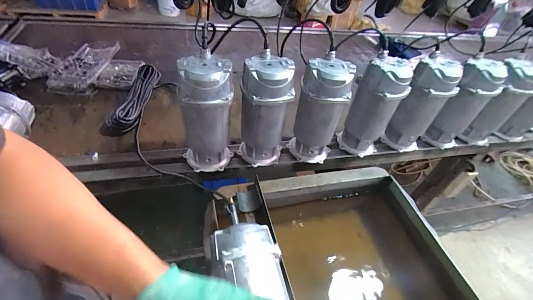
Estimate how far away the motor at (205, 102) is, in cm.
68.5
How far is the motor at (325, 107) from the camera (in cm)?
75.7
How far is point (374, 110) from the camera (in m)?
0.74
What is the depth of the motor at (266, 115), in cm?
72.6
